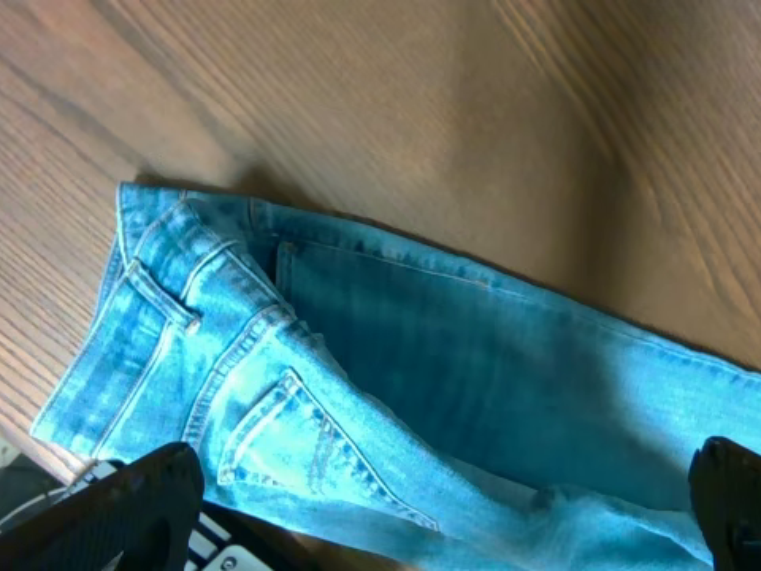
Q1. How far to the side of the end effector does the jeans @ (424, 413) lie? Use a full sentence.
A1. To be in line with the jeans, the fingertips should slide 17 mm left.

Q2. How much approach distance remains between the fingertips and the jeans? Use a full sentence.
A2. Projected onto the approach axis, the distance from the fingertips to the jeans comes to 237 mm.

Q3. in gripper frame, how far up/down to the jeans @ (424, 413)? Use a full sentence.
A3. The up/down move of the end effector in its own frame that lines it up with the jeans @ (424, 413) is 186 mm down.

